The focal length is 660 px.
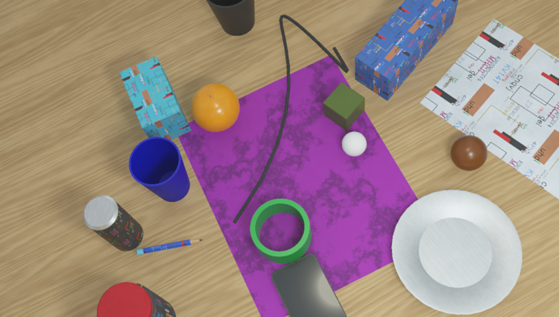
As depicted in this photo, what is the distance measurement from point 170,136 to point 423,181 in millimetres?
428

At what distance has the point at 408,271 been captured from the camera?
1.004m

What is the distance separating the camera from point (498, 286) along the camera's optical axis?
0.982m

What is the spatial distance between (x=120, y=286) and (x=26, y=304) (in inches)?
9.65

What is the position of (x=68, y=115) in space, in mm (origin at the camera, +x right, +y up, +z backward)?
(-375, 77, -1182)

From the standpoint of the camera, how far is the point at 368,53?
3.536ft

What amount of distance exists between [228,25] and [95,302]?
0.517 meters

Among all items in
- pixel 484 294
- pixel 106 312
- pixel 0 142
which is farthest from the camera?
pixel 0 142

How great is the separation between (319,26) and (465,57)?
262mm

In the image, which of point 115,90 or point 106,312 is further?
point 115,90

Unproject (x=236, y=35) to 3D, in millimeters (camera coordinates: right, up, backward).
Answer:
(-77, 223, -1203)

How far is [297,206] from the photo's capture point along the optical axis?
1023 mm

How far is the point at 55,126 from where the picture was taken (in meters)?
1.176

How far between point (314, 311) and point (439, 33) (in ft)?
1.680

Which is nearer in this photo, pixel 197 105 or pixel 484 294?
pixel 484 294

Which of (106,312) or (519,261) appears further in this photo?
(519,261)

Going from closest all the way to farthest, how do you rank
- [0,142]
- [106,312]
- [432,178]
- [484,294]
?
1. [106,312]
2. [484,294]
3. [432,178]
4. [0,142]

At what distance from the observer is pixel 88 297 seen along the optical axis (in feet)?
3.458

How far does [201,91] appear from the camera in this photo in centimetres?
109.1

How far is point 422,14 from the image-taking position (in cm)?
109.4

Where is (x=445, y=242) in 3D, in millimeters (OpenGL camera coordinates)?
(255, -129, -1023)

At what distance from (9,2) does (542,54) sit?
3.255 ft

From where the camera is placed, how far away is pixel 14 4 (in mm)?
1287
